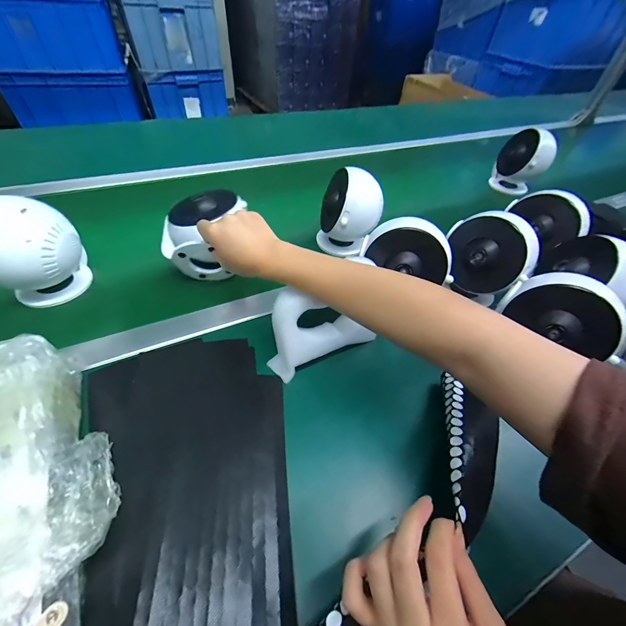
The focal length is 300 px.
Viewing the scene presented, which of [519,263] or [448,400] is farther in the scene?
[519,263]

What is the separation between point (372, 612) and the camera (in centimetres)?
16.9

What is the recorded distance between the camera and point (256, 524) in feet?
0.781

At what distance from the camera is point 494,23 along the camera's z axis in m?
1.420

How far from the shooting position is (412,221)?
0.363m

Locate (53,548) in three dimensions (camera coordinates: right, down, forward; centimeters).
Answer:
(-16.0, 14.5, 18.2)

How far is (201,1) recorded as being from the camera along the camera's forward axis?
1332 millimetres

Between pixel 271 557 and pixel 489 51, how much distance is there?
7.157 ft

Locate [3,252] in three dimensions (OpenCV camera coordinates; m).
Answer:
(-0.333, -0.065, 0.318)

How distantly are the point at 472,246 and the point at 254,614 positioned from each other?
417mm

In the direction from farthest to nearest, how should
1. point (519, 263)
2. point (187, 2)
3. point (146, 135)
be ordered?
point (187, 2) → point (146, 135) → point (519, 263)

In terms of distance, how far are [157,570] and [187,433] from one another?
103mm

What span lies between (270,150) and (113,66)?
110.2 cm

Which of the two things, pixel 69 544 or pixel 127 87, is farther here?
pixel 127 87

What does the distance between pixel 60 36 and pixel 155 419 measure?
6.219ft

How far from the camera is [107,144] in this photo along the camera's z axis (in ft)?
3.003

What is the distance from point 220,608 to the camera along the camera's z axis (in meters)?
0.204

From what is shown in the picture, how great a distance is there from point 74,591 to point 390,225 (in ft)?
1.427

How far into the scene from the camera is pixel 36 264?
0.334 m

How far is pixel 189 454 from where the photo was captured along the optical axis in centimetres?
27.5

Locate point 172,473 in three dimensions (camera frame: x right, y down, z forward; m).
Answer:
(-0.124, 0.142, 0.262)

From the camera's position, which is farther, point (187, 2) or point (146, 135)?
point (187, 2)

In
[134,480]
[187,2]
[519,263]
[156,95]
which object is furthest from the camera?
[156,95]
